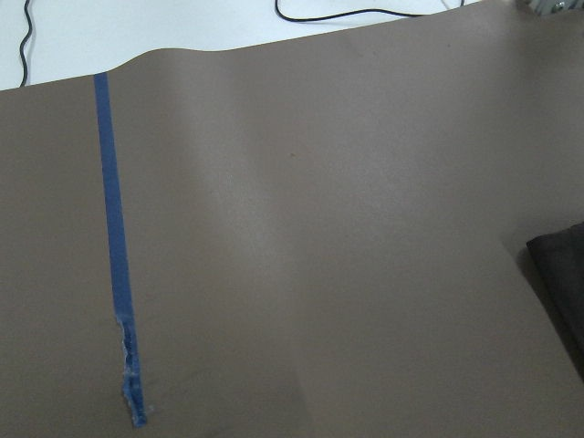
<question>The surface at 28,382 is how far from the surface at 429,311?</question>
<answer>217 mm</answer>
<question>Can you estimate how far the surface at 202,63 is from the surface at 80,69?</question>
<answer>226 mm</answer>
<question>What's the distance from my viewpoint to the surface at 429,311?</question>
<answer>241 mm</answer>
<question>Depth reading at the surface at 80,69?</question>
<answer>480 mm</answer>
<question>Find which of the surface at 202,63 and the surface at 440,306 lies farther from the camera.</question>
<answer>The surface at 202,63</answer>
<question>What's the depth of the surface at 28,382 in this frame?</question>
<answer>217 mm</answer>
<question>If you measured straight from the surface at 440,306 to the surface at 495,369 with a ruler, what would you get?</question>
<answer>42 mm</answer>
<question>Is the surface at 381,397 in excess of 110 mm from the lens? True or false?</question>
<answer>True</answer>
